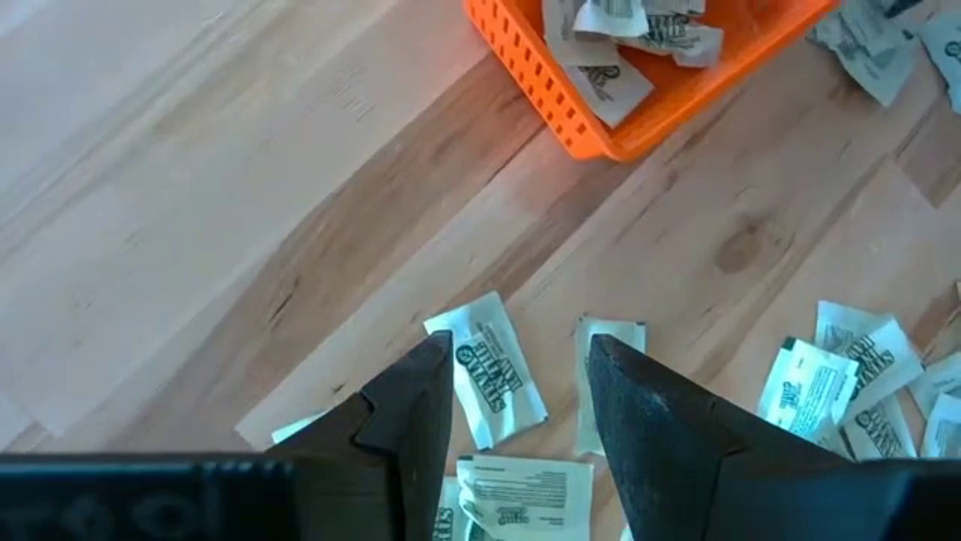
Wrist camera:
**Question:** Is the white packet at (496, 388) or the bright-orange plastic bin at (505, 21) nearer my end effector?
**Answer:** white packet

**Question:** What depth does the camera see the pale sweetener packet at (526, 495) at (cm)? Leave out the unit.
**Answer:** 21.1

**Question:** Given the wrist camera frame, should the end effector be moved up or down to point directly at the pale sweetener packet at (526, 495)?
**Answer:** down

